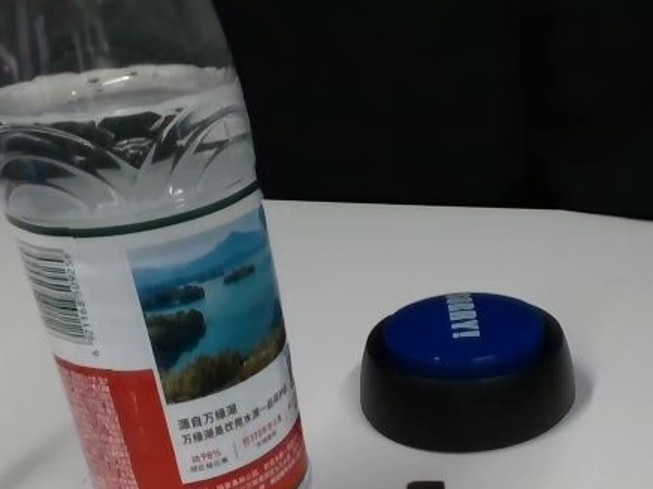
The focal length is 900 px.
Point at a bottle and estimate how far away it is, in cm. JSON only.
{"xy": [109, 111], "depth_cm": 19.2}
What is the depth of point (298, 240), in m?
0.571
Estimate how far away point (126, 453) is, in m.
0.234
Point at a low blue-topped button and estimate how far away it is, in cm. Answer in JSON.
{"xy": [468, 335], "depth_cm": 34.5}
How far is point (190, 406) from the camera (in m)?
0.229
